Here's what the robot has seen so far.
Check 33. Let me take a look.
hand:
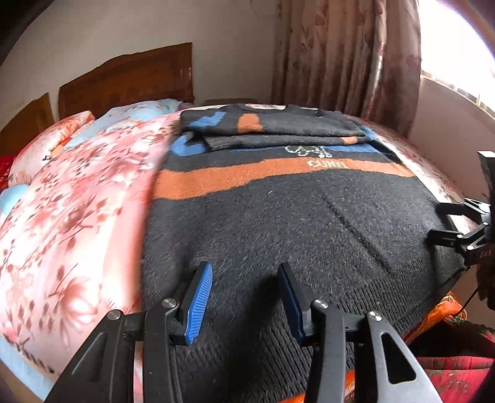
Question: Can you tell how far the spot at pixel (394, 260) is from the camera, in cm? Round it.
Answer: Approximately 13 centimeters.

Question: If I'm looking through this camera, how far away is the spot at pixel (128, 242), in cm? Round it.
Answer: Approximately 14 centimeters.

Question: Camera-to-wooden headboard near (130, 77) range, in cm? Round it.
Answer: Approximately 113 centimeters.

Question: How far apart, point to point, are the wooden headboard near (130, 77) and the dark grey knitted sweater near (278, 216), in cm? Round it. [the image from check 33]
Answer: Approximately 188 centimeters.

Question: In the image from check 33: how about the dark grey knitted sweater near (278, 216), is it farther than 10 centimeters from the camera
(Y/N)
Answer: Y.

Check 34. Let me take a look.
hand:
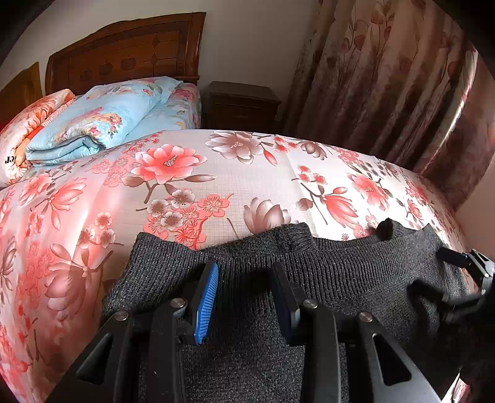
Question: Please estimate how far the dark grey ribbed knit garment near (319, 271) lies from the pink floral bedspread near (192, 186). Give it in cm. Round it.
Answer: Approximately 14 centimeters.

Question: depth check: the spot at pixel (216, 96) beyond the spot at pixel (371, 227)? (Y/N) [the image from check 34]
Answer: Y.

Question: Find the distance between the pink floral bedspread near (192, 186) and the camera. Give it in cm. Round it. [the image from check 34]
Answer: Approximately 19 centimeters.

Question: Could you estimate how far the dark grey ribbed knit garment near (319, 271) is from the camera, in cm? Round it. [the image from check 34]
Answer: Approximately 13 centimeters.

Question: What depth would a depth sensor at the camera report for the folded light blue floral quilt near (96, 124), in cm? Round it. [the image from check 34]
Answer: Approximately 40 centimeters.

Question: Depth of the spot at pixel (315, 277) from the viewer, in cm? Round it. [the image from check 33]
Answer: Approximately 12 centimeters.

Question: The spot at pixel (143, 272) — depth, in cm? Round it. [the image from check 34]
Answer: Approximately 10 centimeters.

